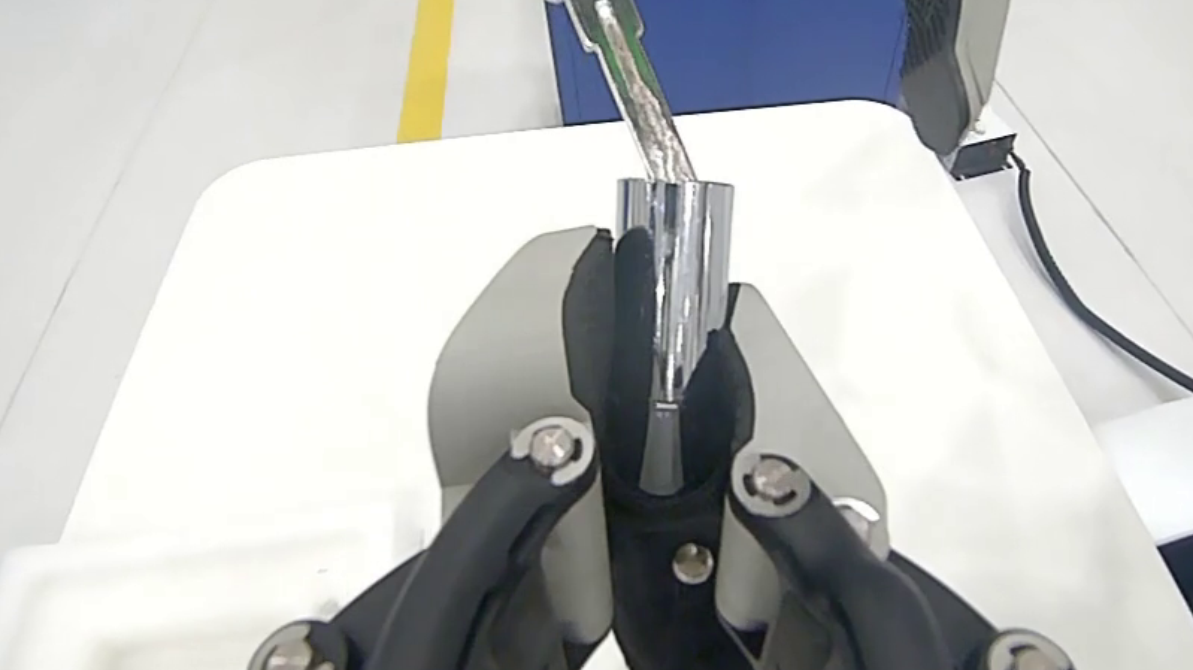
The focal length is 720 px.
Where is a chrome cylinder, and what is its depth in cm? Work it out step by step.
Pixel: (687, 218)
Edges: (664, 493), (675, 183)
Size in the image = sqrt((675 - 664)**2 + (493 - 183)**2) = 310 px
True size ~ 4.8 cm
Depth = focal length * true size / size in the image = 720 * 4.8 / 310 = 11.1 cm
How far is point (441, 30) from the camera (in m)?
1.841
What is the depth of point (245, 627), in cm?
33.2
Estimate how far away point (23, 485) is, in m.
1.056
